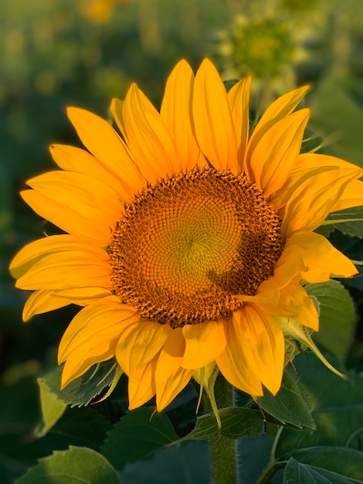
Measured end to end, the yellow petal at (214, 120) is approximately 6 cm.
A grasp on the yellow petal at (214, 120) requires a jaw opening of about 2 cm.
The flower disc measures 10 cm across.
